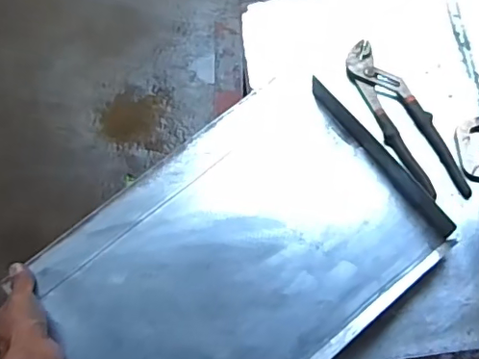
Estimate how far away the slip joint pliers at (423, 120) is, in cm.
70.1
